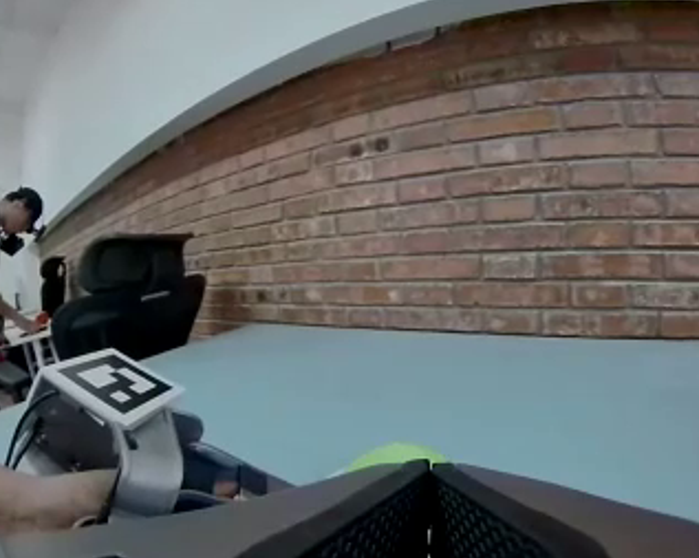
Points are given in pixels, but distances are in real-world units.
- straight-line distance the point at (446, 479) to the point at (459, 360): 19.1in.
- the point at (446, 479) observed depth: 3.4in.
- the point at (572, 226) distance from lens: 20.6in.
